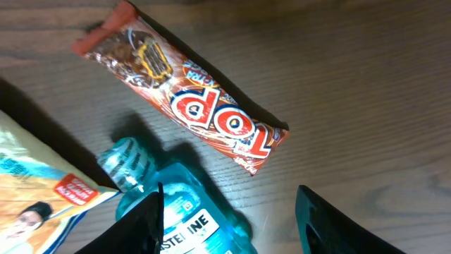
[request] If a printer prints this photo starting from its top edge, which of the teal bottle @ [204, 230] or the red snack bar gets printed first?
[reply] the red snack bar
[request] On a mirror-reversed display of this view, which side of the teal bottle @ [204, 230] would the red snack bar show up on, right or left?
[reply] right
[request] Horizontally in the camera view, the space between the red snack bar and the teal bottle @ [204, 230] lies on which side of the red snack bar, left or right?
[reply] right
